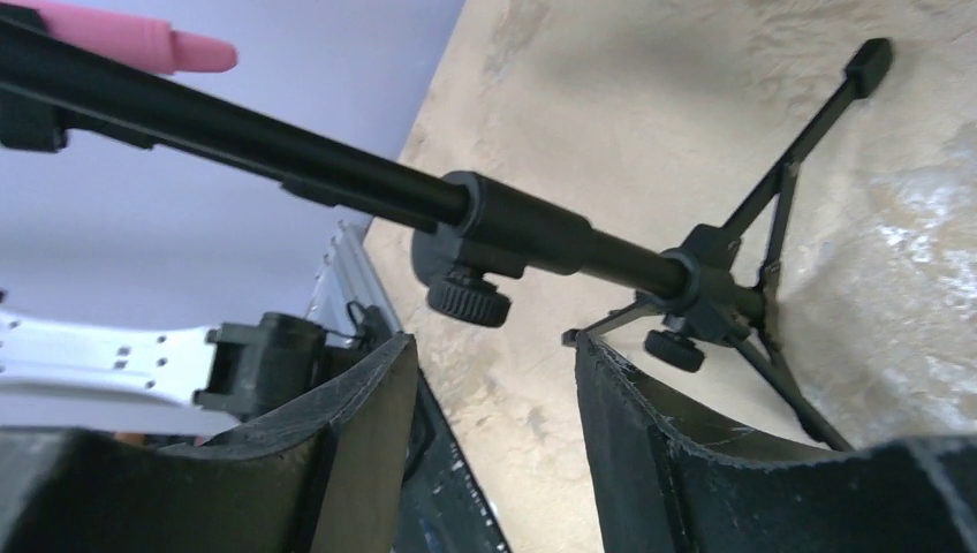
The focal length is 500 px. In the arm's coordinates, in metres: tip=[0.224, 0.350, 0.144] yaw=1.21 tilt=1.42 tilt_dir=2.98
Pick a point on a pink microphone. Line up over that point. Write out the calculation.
Pink microphone: pixel (137, 40)
Spot straight below the gripper: (728, 430)
Gap right in the picture: about -0.164 m
Gap up in the picture: about 0.220 m
Picture right, in the arm's axes = (cos(yaw), sin(yaw)) = (cos(1.21), sin(1.21)) = (0.353, 0.936)
Picture up, in the arm's axes = (-sin(yaw), cos(yaw)) = (-0.936, 0.353)
Move = gap right * picture right + gap up * picture up = -0.164 * (0.353, 0.936) + 0.220 * (-0.936, 0.353) = (-0.264, -0.076) m
Goal = tip + move = (0.224, 0.350) + (-0.264, -0.076) = (-0.040, 0.274) m
Distance to move = sqrt((-0.264)^2 + (-0.076)^2) = 0.275 m
Already lined up (within 0.02 m)? 0.275 >= 0.02, so no
